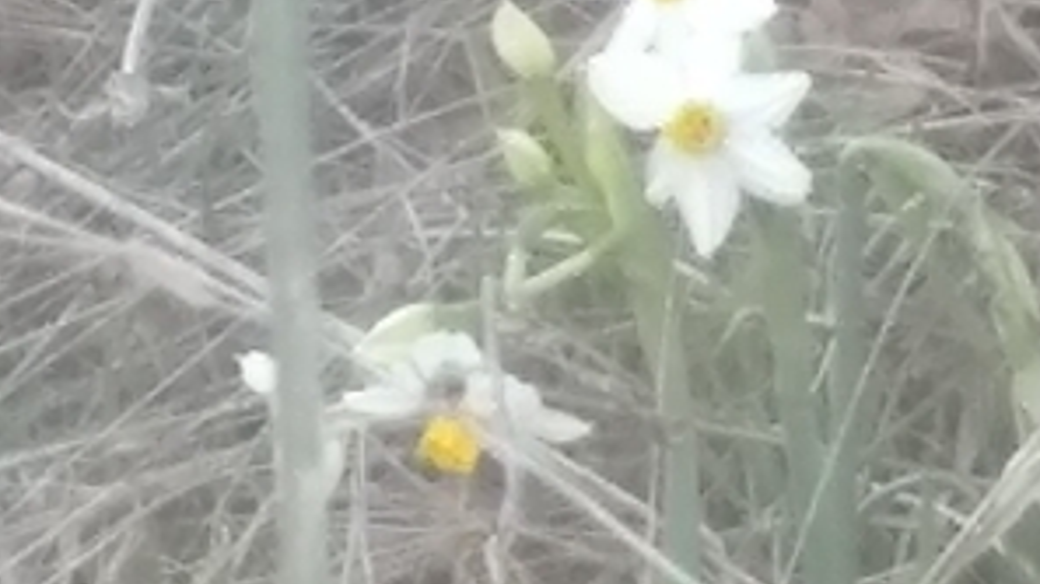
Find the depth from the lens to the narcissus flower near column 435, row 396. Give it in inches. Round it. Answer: 31
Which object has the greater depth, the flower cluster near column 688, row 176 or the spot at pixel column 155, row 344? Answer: spot at pixel column 155, row 344
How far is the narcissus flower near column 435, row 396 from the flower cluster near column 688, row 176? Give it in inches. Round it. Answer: 2
